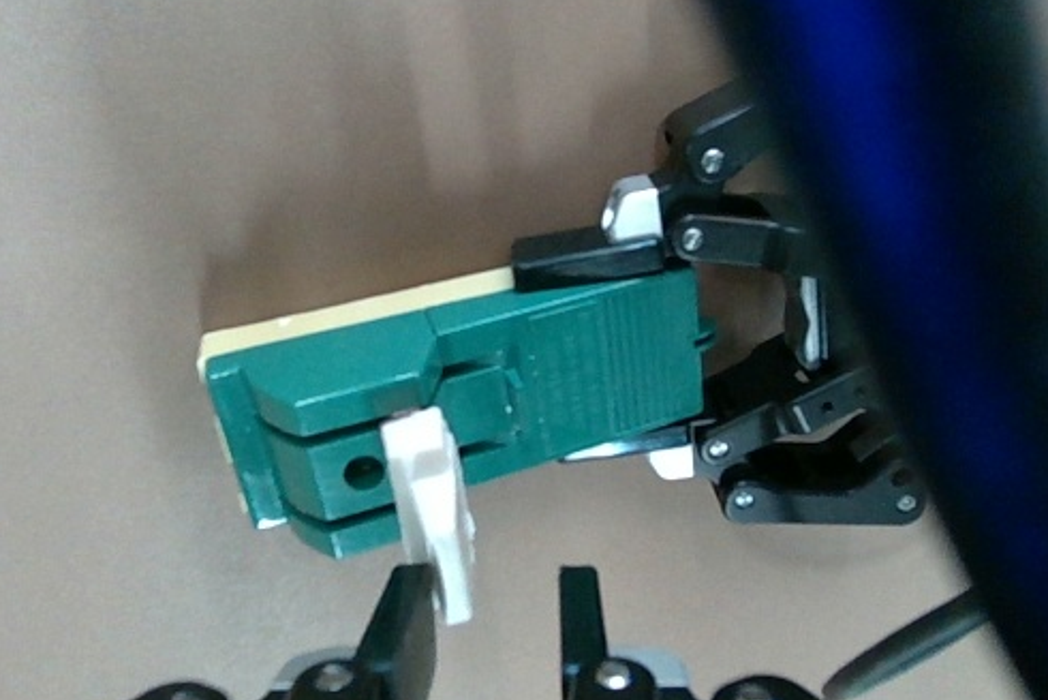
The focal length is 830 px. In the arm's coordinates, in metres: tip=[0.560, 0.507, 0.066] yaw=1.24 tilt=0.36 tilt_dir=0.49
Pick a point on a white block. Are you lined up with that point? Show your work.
White block: at (433, 519)
Spot straight below the gripper: (491, 604)
Gap right in the image ≈ -0.009 m
Gap up in the image ≈ 0.018 m
Image right, in the arm's axes = (cos(yaw), sin(yaw)) = (cos(1.24), sin(1.24)) = (0.325, 0.946)
Image up, in the arm's axes = (-sin(yaw), cos(yaw)) = (-0.946, 0.325)
Move = gap right * image right + gap up * image up = -0.009 * (0.325, 0.946) + 0.018 * (-0.946, 0.325) = (-0.020, -0.003) m
Goal = tip + move = (0.560, 0.507) + (-0.020, -0.003) = (0.540, 0.504) m
Distance to move = sqrt((-0.020)^2 + (-0.003)^2) = 0.02022 m
Lined up (within 0.02 m)? 0.02022 >= 0.02, so no
